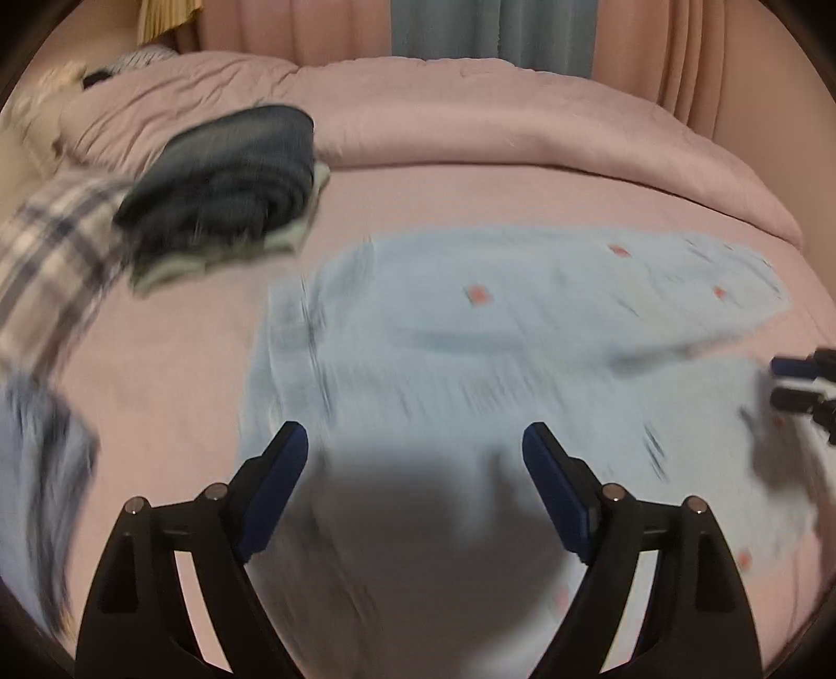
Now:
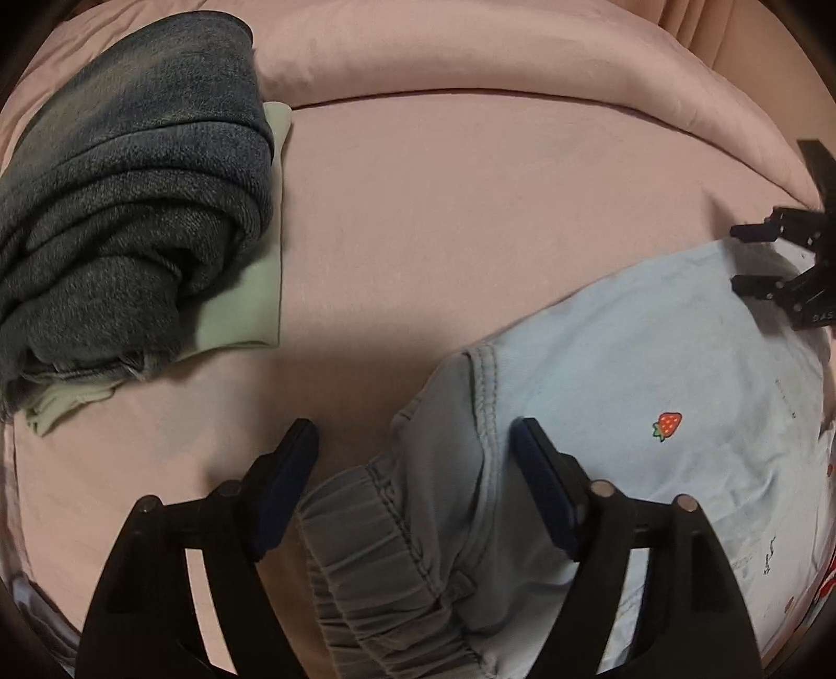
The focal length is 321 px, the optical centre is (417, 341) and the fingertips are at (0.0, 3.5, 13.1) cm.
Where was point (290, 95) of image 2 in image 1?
[331, 161]
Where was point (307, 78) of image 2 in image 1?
[340, 152]
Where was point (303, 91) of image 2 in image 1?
[337, 159]
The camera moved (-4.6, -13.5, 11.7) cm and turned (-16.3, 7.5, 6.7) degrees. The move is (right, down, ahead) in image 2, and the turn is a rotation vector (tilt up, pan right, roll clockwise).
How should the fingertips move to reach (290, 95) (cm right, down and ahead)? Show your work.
Match in image 1: (331, 161)
Lens distortion: too large to triangulate
Estimated depth ≈ 16.7 cm
Right of the camera ≈ -9.2 cm
Down from the camera ≈ -17.8 cm
From the fingertips = (right, down, depth) - fingertips = (-9.2, -17.8, 16.7) - (0.0, 3.5, 13.1) = (-9.2, -21.3, 3.6) cm
Is that point where the fingertips would close? no
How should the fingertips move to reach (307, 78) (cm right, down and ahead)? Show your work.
Match in image 1: (340, 152)
Lens distortion: too large to triangulate
Estimated depth ≈ 15.8 cm
Right of the camera ≈ -7.7 cm
Down from the camera ≈ -18.5 cm
From the fingertips = (right, down, depth) - fingertips = (-7.7, -18.5, 15.8) - (0.0, 3.5, 13.1) = (-7.7, -22.0, 2.7) cm
Is that point where the fingertips would close? no
